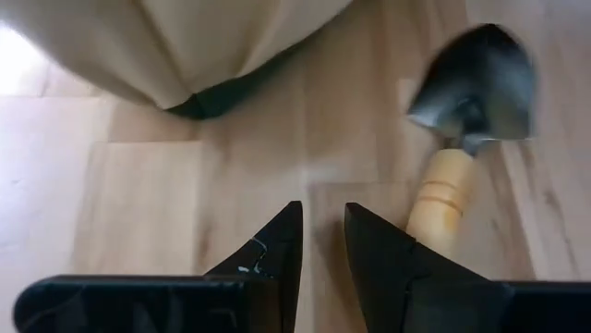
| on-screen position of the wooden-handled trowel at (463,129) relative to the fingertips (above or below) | Above |
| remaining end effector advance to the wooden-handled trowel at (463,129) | 2.8 centimeters |
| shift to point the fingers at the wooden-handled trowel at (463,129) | Right 6.0 centimeters; up 2.8 centimeters |
